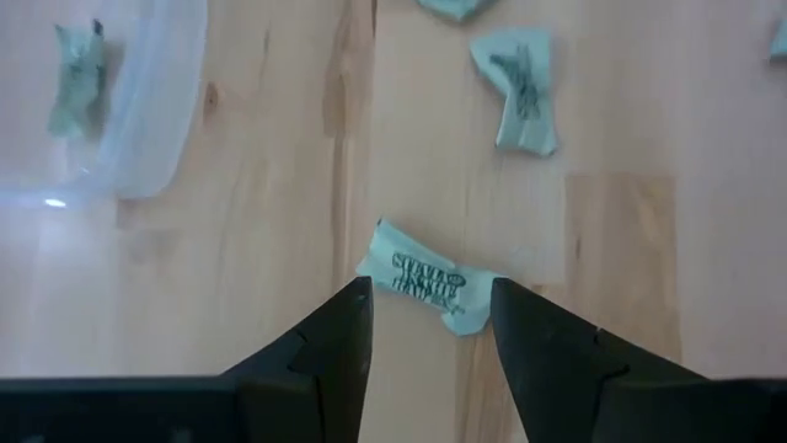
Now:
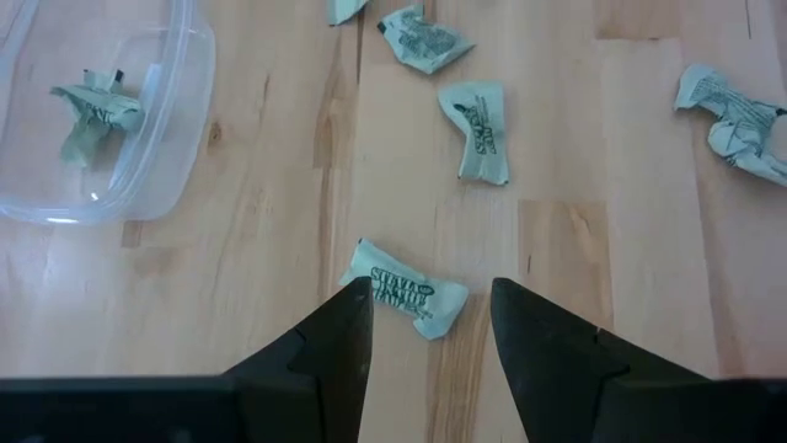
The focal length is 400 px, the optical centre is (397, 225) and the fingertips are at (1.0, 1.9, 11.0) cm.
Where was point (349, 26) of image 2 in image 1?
out of view
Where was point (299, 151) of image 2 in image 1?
[306, 118]
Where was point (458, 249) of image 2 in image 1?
[493, 231]
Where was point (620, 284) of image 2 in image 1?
[688, 273]
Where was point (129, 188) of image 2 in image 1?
[119, 163]
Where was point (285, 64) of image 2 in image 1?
[288, 11]
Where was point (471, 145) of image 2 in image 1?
[511, 108]
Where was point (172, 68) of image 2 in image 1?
[154, 22]
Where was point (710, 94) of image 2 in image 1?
out of view
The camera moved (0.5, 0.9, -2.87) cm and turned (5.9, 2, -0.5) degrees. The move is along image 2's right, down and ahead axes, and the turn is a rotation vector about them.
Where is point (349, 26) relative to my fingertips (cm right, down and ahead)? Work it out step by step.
In image 1: out of view, so can't triangulate
Depth ≈ 24.2 cm
Right of the camera ≈ -2.9 cm
Down from the camera ≈ -12.2 cm
From the fingertips = (right, down, depth) - fingertips = (-2.9, -12.2, 24.2) - (1.0, 1.9, 11.0) = (-3.9, -14.1, 13.2) cm
Between the fingers? no
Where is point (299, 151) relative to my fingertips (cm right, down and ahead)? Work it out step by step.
In image 1: (306, 118)
Lens distortion: small
Without the rotation = (306, 118) rotated by (-5.9, -2, 0.5) degrees = (294, 160)
Parallax in y = 160 - 151 = 9 px, too small to triangulate
Depth ≈ 22.7 cm
Right of the camera = (x - centre x) * depth / focal length = (299 - 397) * 22.7 / 400 = -5.6 cm
Down from the camera = (y - centre y) * depth / focal length = (151 - 225) * 22.7 / 400 = -4.2 cm
From the fingertips = (right, down, depth) - fingertips = (-5.6, -4.2, 22.7) - (1.0, 1.9, 11.0) = (-6.6, -6.1, 11.7) cm
Between the fingers? no
